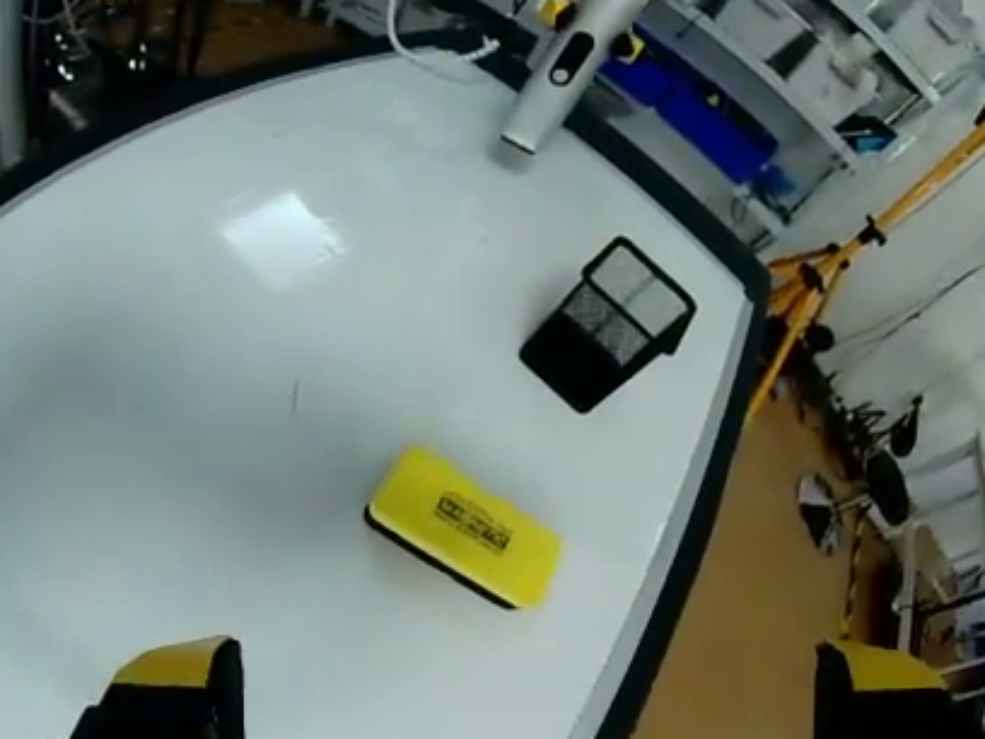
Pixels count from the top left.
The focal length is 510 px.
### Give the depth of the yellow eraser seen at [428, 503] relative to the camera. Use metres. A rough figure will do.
The camera is 0.27 metres from the yellow eraser seen at [428, 503].

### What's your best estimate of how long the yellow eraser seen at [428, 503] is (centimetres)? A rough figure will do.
around 10 centimetres

